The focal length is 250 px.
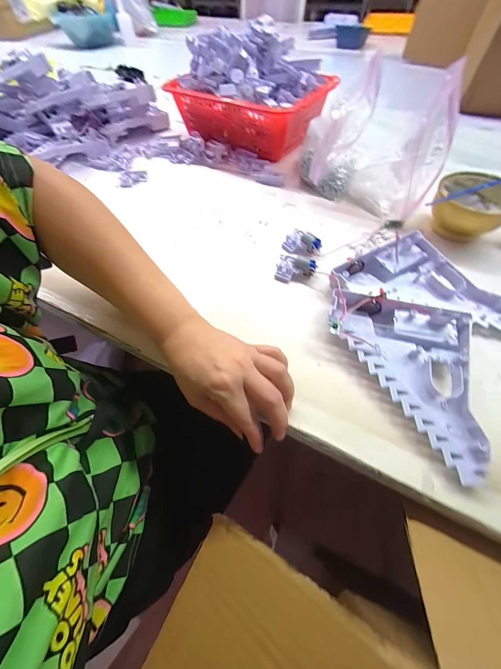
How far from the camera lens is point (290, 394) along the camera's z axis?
0.753 ft

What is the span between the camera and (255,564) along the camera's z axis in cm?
20.6

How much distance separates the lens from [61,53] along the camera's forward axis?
3.551ft

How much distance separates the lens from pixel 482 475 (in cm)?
19.7

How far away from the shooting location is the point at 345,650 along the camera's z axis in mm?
148

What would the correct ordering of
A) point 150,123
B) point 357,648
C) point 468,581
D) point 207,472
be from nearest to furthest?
point 357,648
point 468,581
point 207,472
point 150,123

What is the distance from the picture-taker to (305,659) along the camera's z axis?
0.154 meters

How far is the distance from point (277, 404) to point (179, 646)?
206 millimetres

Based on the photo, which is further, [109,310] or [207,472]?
[207,472]

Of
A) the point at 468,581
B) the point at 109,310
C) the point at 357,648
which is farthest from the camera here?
the point at 109,310

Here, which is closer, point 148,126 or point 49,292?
point 49,292

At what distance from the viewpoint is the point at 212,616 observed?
0.661 feet

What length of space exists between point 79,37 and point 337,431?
173.1 cm

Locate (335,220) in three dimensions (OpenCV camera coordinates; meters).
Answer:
(0.134, -0.180, 0.401)

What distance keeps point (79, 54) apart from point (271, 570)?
174.3 cm

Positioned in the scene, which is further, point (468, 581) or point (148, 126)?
point (148, 126)

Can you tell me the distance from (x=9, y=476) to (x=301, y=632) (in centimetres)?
22.1

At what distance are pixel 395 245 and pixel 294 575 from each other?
1.158ft

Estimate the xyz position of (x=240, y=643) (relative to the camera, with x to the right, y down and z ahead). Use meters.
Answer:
(-0.007, 0.216, 0.178)

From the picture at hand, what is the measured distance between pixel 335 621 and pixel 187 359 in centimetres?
20.3

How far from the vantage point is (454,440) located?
21.2 centimetres

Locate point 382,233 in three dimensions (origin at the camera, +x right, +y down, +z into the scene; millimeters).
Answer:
(196, -150, 377)

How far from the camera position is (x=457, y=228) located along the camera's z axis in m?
0.343
